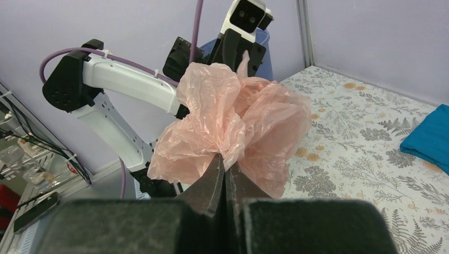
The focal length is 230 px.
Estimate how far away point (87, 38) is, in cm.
66.9
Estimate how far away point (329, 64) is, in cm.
92.6
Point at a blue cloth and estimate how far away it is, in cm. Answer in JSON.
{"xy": [426, 143], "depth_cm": 51.4}
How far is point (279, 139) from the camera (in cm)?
16.0
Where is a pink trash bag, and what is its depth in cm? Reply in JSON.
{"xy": [247, 123], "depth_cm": 14.5}
